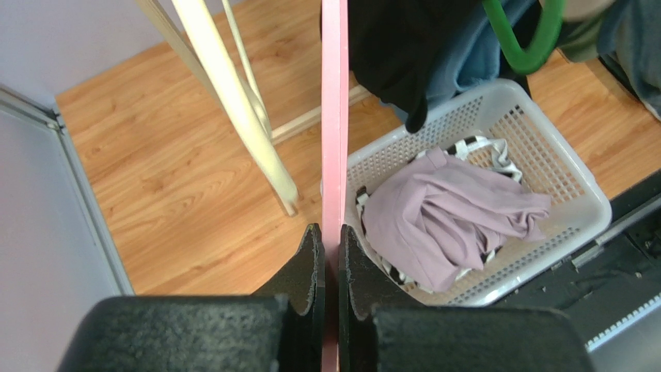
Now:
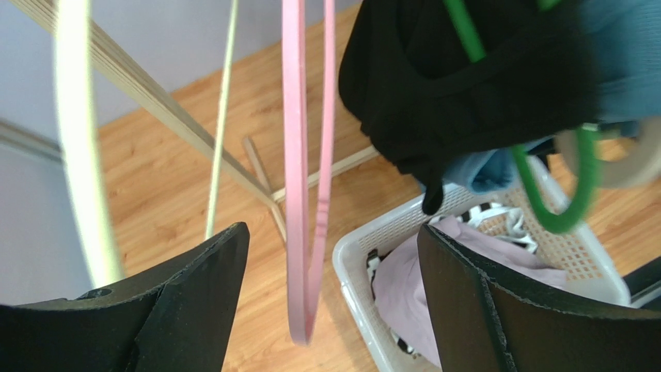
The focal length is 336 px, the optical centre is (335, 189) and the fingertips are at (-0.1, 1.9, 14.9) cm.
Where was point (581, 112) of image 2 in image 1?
out of view
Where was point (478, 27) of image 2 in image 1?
out of view
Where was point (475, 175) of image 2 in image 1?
[460, 70]
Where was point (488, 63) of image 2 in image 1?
out of view
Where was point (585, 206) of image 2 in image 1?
[550, 42]
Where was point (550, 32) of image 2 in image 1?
out of view
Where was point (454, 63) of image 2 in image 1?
out of view
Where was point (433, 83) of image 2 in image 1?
out of view
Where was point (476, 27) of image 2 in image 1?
out of view
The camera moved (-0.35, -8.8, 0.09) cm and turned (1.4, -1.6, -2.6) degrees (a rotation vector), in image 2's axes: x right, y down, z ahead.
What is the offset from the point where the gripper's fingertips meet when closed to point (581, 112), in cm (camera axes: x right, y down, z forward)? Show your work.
In image 1: out of view, so can't triangulate
Depth by eye ~ 15.9 cm
Right of the camera ~ 11.8 cm
Down from the camera ~ -3.7 cm
From the fingertips = (right, down, depth) - fingertips = (11.8, -3.7, 15.9) - (-0.1, 1.9, 14.9) = (11.9, -5.6, 1.0) cm
Between the fingers? no
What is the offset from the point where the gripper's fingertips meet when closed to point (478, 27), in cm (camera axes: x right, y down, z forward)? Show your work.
In image 1: out of view, so can't triangulate
Depth by eye ~ 24.2 cm
Right of the camera ~ 10.4 cm
Down from the camera ~ -11.8 cm
From the fingertips = (right, down, depth) - fingertips = (10.4, -11.8, 24.2) - (-0.1, 1.9, 14.9) = (10.5, -13.7, 9.3) cm
Between the fingers? no
